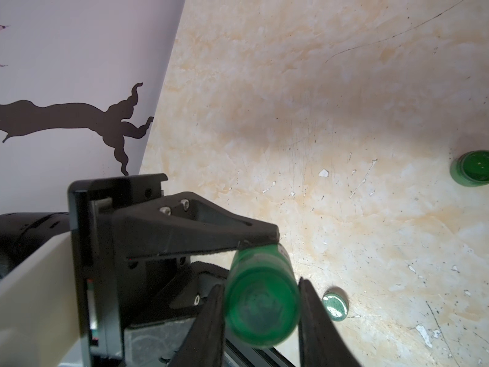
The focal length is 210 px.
**How big is the sideways gap from the hand to the green paint jar at (262, 294), and which way?**
Right 1 millimeter

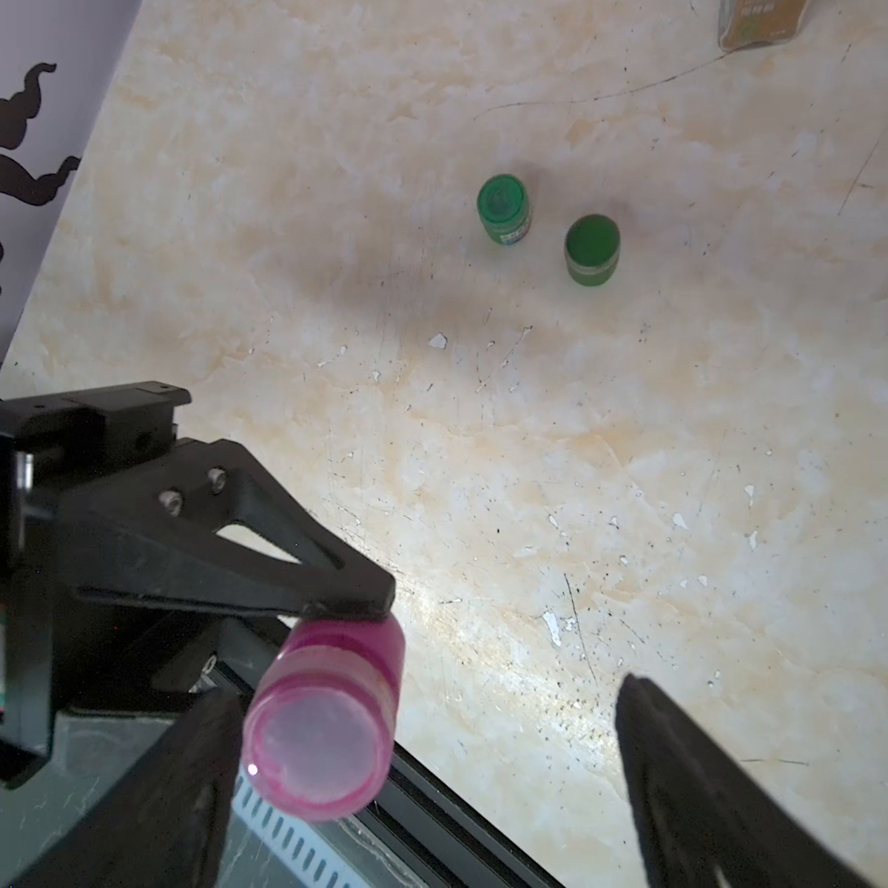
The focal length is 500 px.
**How big is the sideways gap from the hand to the green jar at (505, 208), and which way?**
Right 49 millimeters

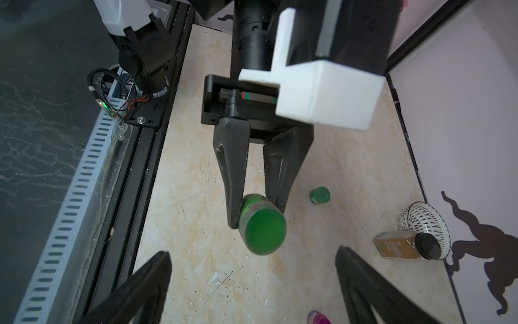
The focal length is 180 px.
**How big is the sideways gap from the hand to the lid at (427, 243), and which way?**
Right 325 millimeters

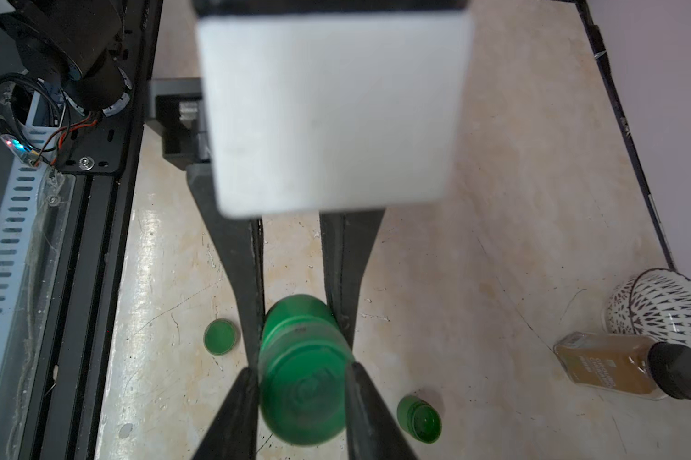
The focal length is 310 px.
**How big is the sideways gap from the hand to the lid at (220, 334), and which way?**
Left 85 millimeters

